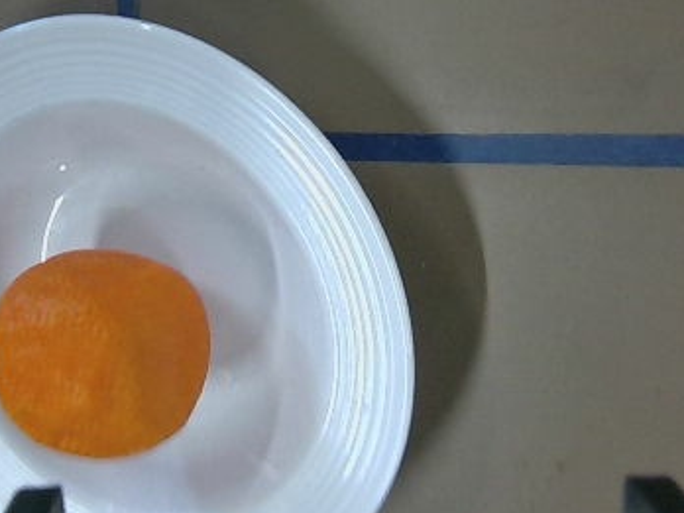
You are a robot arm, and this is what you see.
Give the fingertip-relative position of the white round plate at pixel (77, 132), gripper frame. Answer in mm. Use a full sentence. Relative to the jaws and in their own frame, the white round plate at pixel (77, 132) is 83 mm to the left, 53 mm up and 181 mm forward.
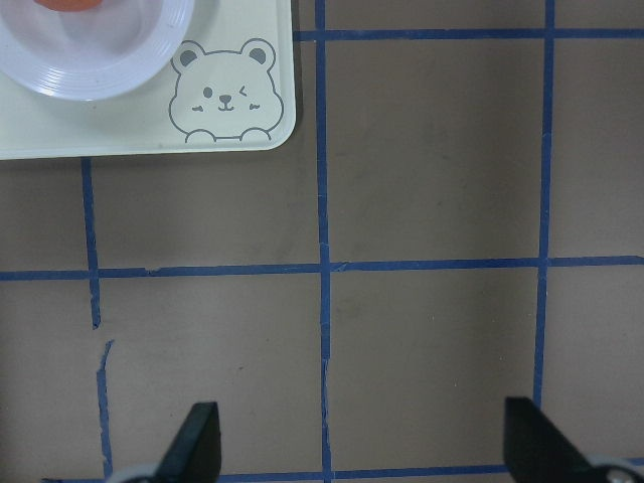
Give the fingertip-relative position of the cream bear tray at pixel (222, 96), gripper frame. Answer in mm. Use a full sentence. Relative to the jaws and in their own frame, the cream bear tray at pixel (222, 96) is 116 mm to the left, 170 mm up and 338 mm forward.
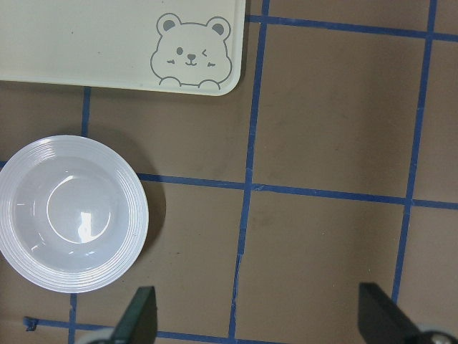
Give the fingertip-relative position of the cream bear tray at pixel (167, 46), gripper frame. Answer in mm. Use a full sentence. Relative to the jaws and in their own frame, the cream bear tray at pixel (167, 46) is 102 mm to the left, 201 mm up and 339 mm forward.
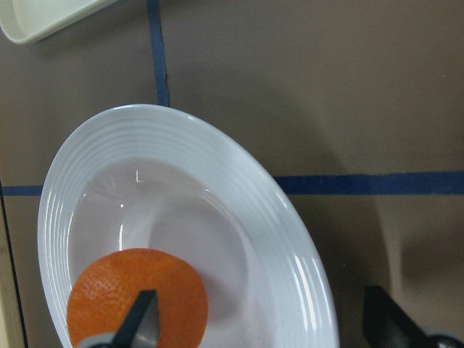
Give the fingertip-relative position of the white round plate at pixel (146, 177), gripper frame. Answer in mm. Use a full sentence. Relative to the jaws and in their own frame, the white round plate at pixel (146, 177) is 65 mm to the left, 50 mm up and 51 mm forward.
